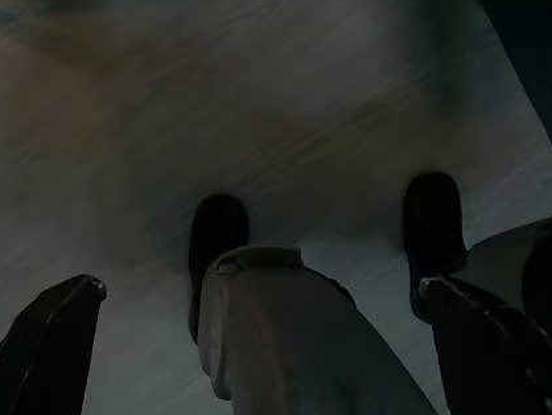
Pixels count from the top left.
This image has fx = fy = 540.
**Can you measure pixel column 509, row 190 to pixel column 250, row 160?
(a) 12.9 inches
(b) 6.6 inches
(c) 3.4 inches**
a

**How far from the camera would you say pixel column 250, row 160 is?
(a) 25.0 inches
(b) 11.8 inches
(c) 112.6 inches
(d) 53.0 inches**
a

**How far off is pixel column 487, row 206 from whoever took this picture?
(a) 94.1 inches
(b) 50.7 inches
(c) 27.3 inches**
c

